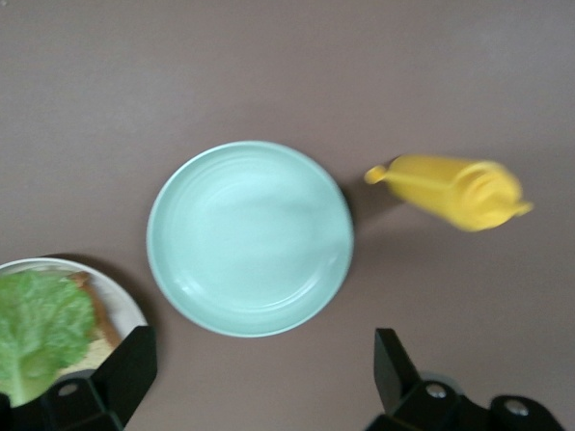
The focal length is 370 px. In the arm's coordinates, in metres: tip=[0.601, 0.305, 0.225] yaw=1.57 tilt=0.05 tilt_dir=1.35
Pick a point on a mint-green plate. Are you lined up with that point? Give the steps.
Mint-green plate: at (251, 230)
Where the gripper would land: (270, 231)
Error right in the picture ≈ -0.019 m
Error up in the picture ≈ 0.001 m
Picture right, in the arm's axes = (cos(yaw), sin(yaw)) = (cos(1.57), sin(1.57)) = (0.001, 1.000)
Picture up, in the arm's axes = (-sin(yaw), cos(yaw)) = (-1.000, 0.001)
Move = error right × picture right + error up × picture up = -0.019 × (0.001, 1.000) + 0.001 × (-1.000, 0.001) = (-0.001, -0.019) m
Target = tip + move = (0.601, 0.305) + (-0.001, -0.019) = (0.600, 0.286) m
Length of the move = √((-0.001)² + (-0.019)²) = 0.019 m
Lined up (within 0.02 m)? 0.019 < 0.02, so yes
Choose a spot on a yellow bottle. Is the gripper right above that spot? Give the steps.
Yellow bottle: at (472, 194)
Where the gripper would land: (270, 231)
Error right in the picture ≈ 0.135 m
Error up in the picture ≈ 0.052 m
Picture right, in the arm's axes = (cos(yaw), sin(yaw)) = (cos(1.57), sin(1.57)) = (0.001, 1.000)
Picture up, in the arm's axes = (-sin(yaw), cos(yaw)) = (-1.000, 0.001)
Move = error right × picture right + error up × picture up = 0.135 × (0.001, 1.000) + 0.052 × (-1.000, 0.001) = (-0.052, 0.135) m
Target = tip + move = (0.601, 0.305) + (-0.052, 0.135) = (0.549, 0.440) m
Length of the move = √((-0.052)² + 0.135²) = 0.145 m
Lined up (within 0.02 m)? 0.145 ≥ 0.02, so no
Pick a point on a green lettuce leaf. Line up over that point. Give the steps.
Green lettuce leaf: at (37, 314)
Where the gripper would land: (270, 231)
Error right in the picture ≈ -0.223 m
Error up in the picture ≈ -0.069 m
Picture right, in the arm's axes = (cos(yaw), sin(yaw)) = (cos(1.57), sin(1.57)) = (0.001, 1.000)
Picture up, in the arm's axes = (-sin(yaw), cos(yaw)) = (-1.000, 0.001)
Move = error right × picture right + error up × picture up = -0.223 × (0.001, 1.000) + (-0.069) × (-1.000, 0.001) = (0.069, -0.223) m
Target = tip + move = (0.601, 0.305) + (0.069, -0.223) = (0.670, 0.082) m
Length of the move = √(0.069² + (-0.223)²) = 0.233 m
Lined up before moving (within 0.02 m)? 0.233 ≥ 0.02, so no
